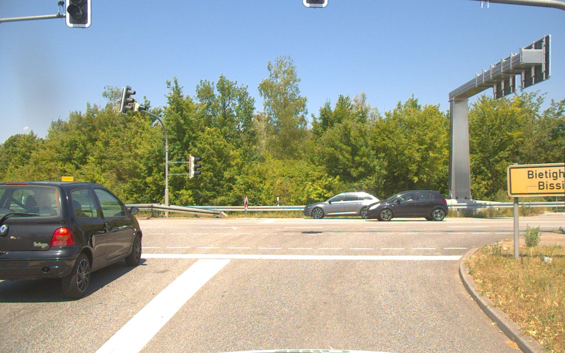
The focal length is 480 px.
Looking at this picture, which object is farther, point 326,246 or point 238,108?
point 238,108

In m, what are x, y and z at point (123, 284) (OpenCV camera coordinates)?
(-2.34, 1.52, 6.81)

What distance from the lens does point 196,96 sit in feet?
143

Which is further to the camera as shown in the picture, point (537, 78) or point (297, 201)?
point (297, 201)

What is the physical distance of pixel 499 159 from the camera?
3784cm

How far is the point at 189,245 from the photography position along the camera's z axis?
11.2 meters

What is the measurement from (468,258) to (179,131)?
1261 inches

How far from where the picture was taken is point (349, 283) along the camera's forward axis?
6.80 meters

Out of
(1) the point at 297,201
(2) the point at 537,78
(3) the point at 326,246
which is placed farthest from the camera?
(1) the point at 297,201

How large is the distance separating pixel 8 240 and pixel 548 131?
1465 inches

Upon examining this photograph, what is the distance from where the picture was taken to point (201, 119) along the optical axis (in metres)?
41.0

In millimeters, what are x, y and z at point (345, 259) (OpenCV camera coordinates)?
(1081, 1536, 8881)

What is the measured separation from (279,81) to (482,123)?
18.6 metres

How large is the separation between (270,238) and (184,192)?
2434cm

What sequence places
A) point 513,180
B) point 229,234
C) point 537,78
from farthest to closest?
point 537,78 > point 229,234 > point 513,180

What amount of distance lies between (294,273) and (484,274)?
283 centimetres

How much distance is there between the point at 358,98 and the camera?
64534mm

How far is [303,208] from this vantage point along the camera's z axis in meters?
31.5

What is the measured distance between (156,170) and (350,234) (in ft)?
83.5

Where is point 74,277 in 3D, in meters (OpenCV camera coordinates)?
(-2.62, 1.22, 5.86)

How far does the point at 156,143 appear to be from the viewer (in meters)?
36.1

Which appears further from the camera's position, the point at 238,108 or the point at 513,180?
the point at 238,108

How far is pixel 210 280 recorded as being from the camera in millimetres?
6973
